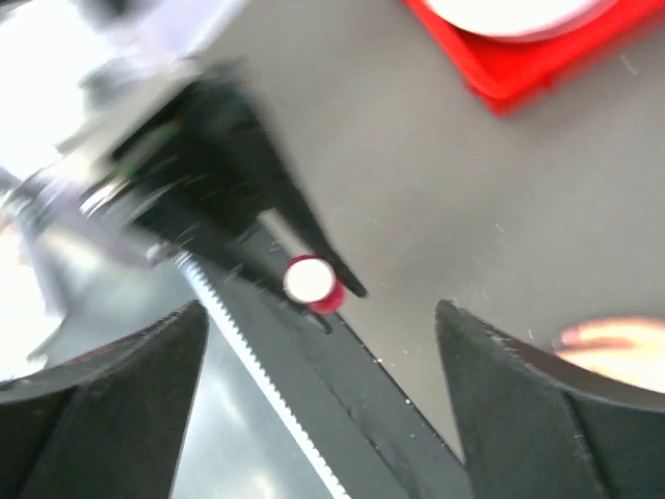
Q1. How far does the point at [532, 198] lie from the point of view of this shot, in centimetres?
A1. approx. 42.2 centimetres

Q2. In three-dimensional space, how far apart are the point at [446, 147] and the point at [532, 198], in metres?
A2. approx. 0.111 metres

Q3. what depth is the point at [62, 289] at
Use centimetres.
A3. approx. 65.3 centimetres

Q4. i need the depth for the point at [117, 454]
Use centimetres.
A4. approx. 8.5 centimetres

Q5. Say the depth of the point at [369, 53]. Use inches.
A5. approx. 21.2 inches

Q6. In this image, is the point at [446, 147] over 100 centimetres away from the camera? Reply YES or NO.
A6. NO

